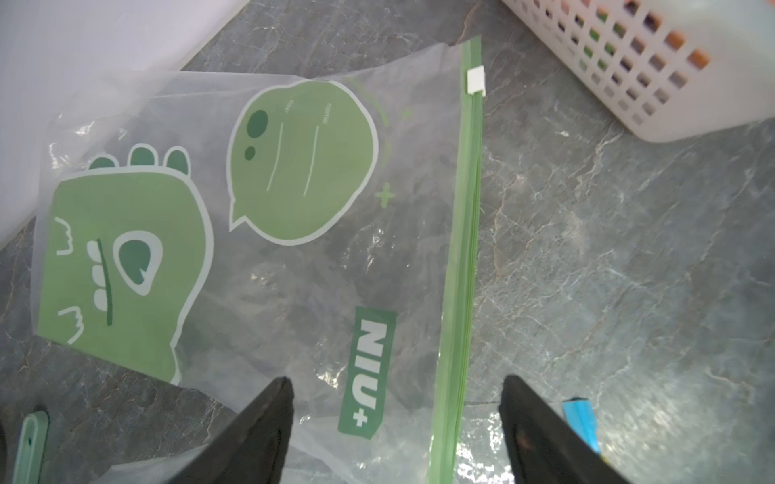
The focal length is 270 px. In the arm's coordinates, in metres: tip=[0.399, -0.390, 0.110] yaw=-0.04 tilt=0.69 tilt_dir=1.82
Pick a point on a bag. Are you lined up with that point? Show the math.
Bag: at (192, 170)
Where the gripper would land if lowered straight down: (422, 344)
Error right in the image ~ -0.179 m
Error up in the image ~ 0.123 m
Image right, in the arm's axes = (cos(yaw), sin(yaw)) = (cos(-0.04), sin(-0.04)) = (0.999, -0.040)
Image up, in the arm's axes = (-sin(yaw), cos(yaw)) = (0.040, 0.999)
Move = error right * image right + error up * image up = -0.179 * (0.999, -0.040) + 0.123 * (0.040, 0.999) = (-0.174, 0.130) m
Goal = tip + move = (0.399, -0.390) + (-0.174, 0.130) = (0.225, -0.260) m
Distance to move = sqrt((-0.174)**2 + 0.130**2) = 0.217 m
Lined up (within 0.02 m)? 0.217 >= 0.02, so no
